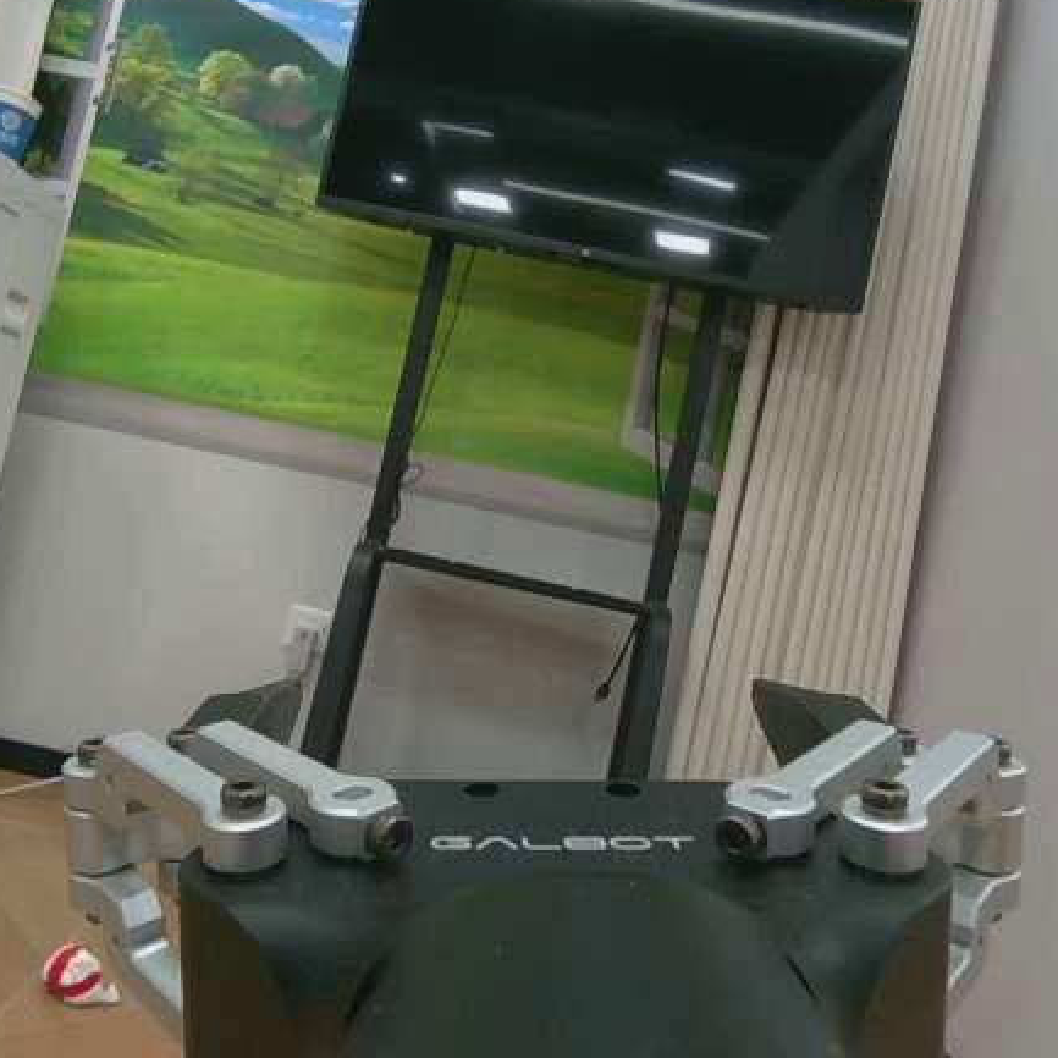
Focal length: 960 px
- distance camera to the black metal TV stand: 1.545 m
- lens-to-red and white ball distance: 1.130 m
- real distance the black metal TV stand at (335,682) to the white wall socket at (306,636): 0.259 m
